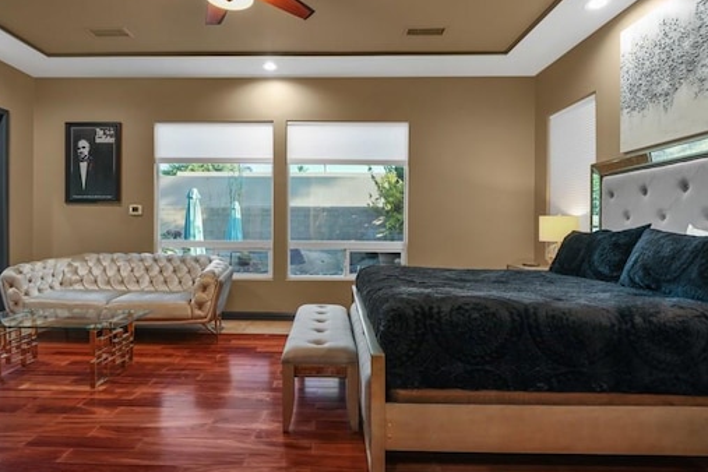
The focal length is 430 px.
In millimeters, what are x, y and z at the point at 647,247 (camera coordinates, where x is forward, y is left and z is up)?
(2650, -1676, -65)

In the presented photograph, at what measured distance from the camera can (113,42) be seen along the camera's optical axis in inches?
163

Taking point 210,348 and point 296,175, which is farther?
point 296,175

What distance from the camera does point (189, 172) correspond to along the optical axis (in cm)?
514

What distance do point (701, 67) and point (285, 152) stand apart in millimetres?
3722

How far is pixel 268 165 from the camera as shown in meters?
5.17

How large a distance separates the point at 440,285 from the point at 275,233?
9.72 ft

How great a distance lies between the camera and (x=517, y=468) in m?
2.07

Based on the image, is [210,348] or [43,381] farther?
[210,348]

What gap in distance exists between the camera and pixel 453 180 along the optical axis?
5.24 meters

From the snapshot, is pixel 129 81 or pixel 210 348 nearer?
pixel 210 348

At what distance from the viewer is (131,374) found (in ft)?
10.2

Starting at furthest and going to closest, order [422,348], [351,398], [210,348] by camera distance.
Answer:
[210,348]
[351,398]
[422,348]

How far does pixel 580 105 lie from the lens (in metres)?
4.38

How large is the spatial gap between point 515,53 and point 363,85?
1648 millimetres

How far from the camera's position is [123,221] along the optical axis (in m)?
5.05

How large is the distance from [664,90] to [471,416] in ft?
9.12

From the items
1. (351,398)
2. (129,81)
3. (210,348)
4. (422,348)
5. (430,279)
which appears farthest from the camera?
(129,81)

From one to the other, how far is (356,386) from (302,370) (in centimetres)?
30

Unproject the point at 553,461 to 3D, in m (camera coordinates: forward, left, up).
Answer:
(2.15, -0.93, -1.06)

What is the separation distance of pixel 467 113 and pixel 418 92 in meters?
0.63

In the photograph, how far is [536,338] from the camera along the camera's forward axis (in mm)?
1872

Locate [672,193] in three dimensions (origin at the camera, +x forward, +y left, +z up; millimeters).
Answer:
(3071, -2105, 288)
